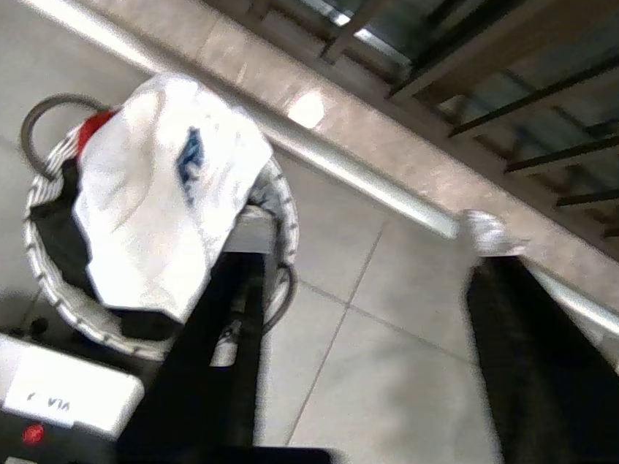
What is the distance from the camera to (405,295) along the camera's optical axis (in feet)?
3.881

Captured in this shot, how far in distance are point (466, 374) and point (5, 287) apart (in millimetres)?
1097

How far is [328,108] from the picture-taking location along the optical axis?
83.1cm

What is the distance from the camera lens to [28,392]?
2.423ft

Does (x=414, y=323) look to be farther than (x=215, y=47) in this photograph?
Yes

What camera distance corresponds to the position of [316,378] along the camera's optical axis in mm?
1147

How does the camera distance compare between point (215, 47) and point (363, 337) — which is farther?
point (363, 337)

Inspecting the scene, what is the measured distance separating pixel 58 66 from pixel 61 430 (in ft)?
2.292

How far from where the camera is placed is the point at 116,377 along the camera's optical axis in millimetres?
775

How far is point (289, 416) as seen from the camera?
1.138 metres

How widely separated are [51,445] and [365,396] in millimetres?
697

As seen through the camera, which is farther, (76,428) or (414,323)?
(414,323)

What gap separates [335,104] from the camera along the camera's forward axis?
0.830 metres

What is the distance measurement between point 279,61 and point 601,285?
81.8cm

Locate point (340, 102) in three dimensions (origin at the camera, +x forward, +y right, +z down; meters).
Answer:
(0.830, 0.054, -0.227)

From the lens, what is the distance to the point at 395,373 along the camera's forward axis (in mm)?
1180

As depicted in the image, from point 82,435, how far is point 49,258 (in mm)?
293

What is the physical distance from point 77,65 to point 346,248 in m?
0.701

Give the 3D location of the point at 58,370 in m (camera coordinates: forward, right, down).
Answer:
(0.751, -0.395, 0.219)

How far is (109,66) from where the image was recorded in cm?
99.2

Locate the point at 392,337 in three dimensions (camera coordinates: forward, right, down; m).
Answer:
(1.180, 0.209, 0.265)
